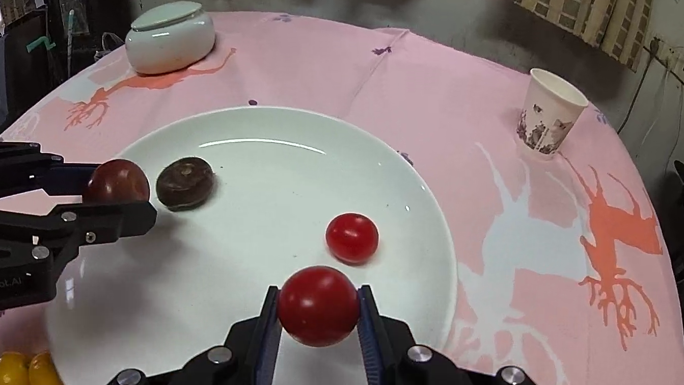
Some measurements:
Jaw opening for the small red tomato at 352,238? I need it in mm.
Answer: 32 mm
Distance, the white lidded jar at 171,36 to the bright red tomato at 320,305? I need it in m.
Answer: 0.405 m
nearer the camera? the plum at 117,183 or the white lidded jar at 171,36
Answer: The plum
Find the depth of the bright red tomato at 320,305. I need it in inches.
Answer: 3.9 in
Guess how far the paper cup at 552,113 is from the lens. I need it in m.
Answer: 0.234 m
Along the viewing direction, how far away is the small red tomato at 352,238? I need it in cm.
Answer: 17.7 cm
